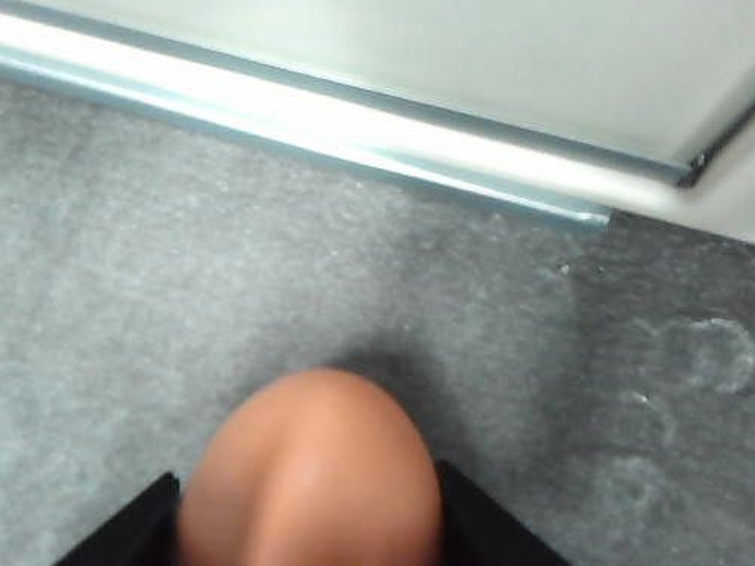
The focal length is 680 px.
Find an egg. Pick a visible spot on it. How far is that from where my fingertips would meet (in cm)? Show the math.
Where the fingertips would meet: at (307, 489), depth ≈ 12.3 cm
Egg: at (308, 524), depth ≈ 8.9 cm
Forward = object depth - fingertip depth = 8.9 - 12.3 = -3.4 cm
Right of the fingertips ≈ 0.0 cm
Down from the fingertips ≈ -0.4 cm
Total distance = sqrt(forward^2 + right^2 + down^2) = sqrt((-3.4)^2 + 0.0^2 + (-0.4)^2) = 3.4 cm
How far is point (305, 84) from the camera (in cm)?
11.3
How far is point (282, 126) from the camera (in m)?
0.122
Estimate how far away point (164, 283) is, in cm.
14.5
